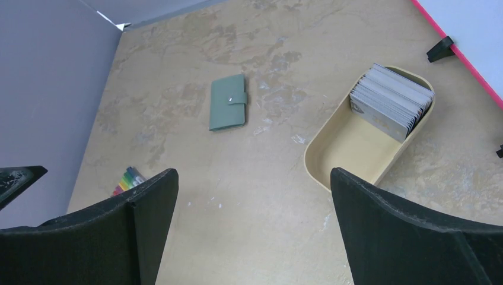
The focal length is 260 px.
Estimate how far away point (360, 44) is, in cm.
42.2
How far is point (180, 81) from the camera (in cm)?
60.1
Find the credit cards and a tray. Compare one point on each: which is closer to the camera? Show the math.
Credit cards: pixel (391, 101), depth ≈ 31.8 cm
Tray: pixel (350, 148), depth ≈ 38.1 cm
Comparison: 31.8 < 38.1
Closer: credit cards
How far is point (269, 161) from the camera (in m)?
0.440
